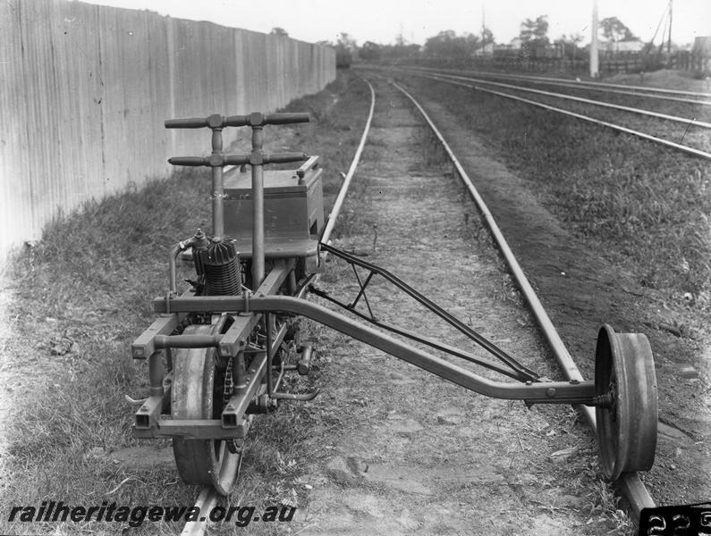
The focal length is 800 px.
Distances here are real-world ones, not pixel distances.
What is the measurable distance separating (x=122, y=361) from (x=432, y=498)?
95.2 inches

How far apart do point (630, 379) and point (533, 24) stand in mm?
23554

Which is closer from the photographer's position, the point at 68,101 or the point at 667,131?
the point at 68,101

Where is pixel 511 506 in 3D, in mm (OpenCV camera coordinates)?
(773, 1184, 3971)

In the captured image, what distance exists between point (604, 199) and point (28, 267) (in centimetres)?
782

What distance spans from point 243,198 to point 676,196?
25.5ft

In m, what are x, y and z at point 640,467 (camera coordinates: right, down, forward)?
(1.38, 0.97, 3.86)

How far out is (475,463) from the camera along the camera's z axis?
4.41 meters

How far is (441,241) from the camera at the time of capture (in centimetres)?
965

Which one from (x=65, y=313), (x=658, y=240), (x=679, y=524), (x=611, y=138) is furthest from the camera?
(x=611, y=138)

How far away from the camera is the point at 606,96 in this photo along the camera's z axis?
2792 centimetres

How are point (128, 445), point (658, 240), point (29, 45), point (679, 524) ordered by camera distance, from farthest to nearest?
point (658, 240) > point (29, 45) > point (128, 445) > point (679, 524)

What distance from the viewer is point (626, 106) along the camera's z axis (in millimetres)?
23219

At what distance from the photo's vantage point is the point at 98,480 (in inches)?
157

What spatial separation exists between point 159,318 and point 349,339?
2.65 metres

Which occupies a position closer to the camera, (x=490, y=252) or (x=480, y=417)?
(x=480, y=417)

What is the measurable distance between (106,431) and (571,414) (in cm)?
275

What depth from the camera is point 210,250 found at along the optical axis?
157 inches

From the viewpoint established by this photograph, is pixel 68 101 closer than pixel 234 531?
No

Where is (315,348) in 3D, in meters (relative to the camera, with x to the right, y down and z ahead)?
(-0.30, 0.61, 6.00)

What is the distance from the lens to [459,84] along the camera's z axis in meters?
40.5

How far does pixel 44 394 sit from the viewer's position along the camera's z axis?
500cm

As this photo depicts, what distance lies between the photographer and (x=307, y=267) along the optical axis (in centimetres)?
514
